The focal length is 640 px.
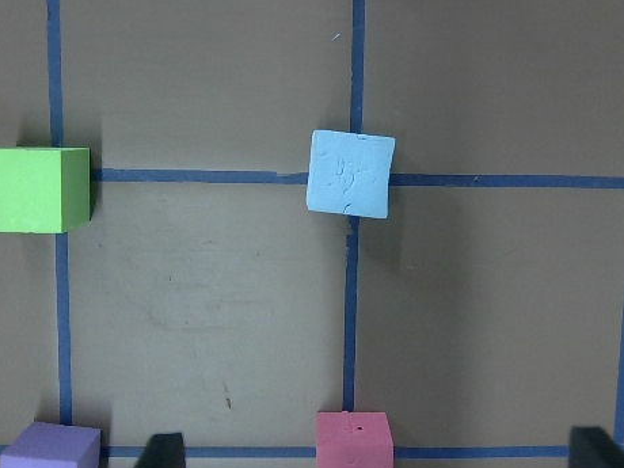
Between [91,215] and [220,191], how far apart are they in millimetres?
107

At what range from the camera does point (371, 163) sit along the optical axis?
0.463 metres

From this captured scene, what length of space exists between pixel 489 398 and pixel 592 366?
9.6 centimetres

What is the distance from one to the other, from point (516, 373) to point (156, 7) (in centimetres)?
43.0

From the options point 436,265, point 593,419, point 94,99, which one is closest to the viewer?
point 94,99

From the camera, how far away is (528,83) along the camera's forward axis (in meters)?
0.501

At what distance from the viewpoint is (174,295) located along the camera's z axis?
542 millimetres

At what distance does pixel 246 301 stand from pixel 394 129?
0.190m

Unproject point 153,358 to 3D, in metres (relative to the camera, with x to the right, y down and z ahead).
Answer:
(-0.136, 0.107, 0.554)

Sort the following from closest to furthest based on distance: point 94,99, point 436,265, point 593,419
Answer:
point 94,99, point 436,265, point 593,419

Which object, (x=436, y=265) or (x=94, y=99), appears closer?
(x=94, y=99)

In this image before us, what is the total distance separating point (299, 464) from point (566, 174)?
0.343 m

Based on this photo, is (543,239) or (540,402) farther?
(540,402)

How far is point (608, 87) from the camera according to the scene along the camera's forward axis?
50.1 cm

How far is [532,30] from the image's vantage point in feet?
1.611

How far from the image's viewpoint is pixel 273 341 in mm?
551

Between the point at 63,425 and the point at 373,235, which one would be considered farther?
the point at 63,425

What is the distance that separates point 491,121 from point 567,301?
0.565 feet

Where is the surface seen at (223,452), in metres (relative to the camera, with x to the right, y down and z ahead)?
(-0.079, 0.194, 0.573)

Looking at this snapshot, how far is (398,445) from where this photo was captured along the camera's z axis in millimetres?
571

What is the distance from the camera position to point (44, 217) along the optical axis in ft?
1.534

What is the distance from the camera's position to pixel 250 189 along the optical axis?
52.2 centimetres

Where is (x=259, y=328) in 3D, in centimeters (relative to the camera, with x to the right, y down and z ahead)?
(-4.5, 8.1, 54.9)
